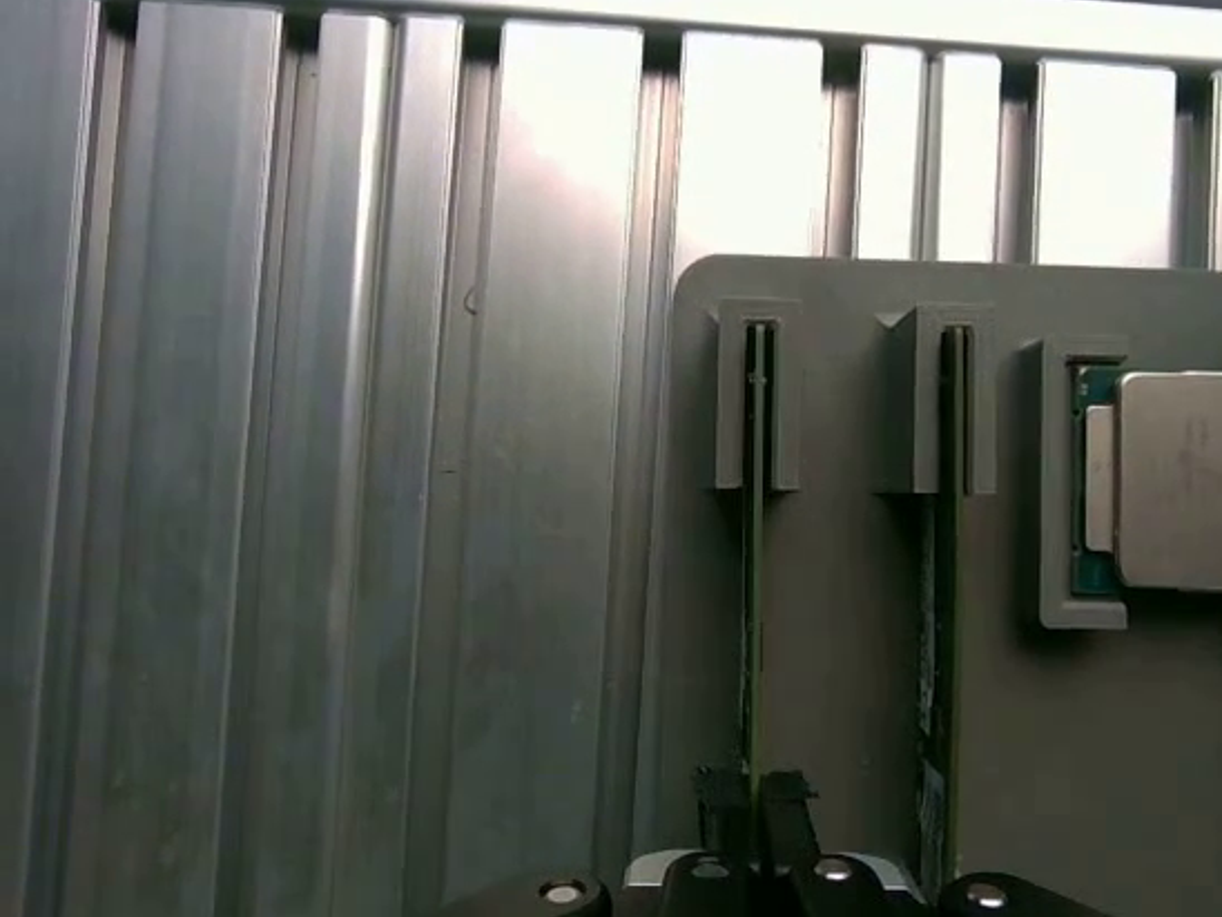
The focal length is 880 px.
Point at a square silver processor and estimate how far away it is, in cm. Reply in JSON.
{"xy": [1211, 445], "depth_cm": 17.0}
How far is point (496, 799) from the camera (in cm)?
18.6
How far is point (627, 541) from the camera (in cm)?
19.0
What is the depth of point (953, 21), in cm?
19.5
